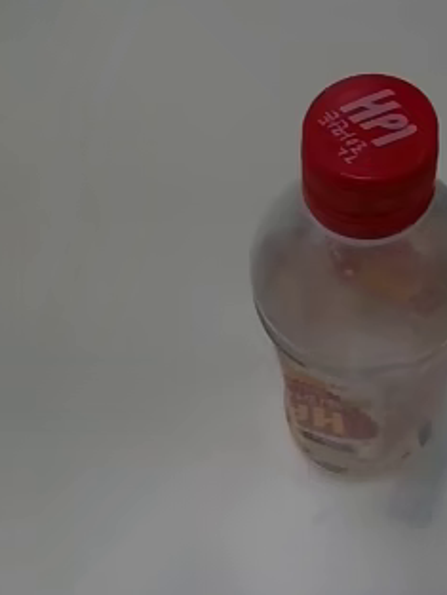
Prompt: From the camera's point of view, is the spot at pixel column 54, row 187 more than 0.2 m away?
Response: yes

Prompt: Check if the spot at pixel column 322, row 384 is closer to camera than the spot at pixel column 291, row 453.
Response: yes

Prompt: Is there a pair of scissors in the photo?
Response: No, there are no scissors in view.

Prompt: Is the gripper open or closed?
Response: Can't tell; no gripper is visible.

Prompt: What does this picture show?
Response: A clear plastic bottle with a red cap stands on a plain pale surface, seen from above.

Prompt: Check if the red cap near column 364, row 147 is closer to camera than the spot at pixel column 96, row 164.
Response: yes

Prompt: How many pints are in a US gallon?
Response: Eight pints

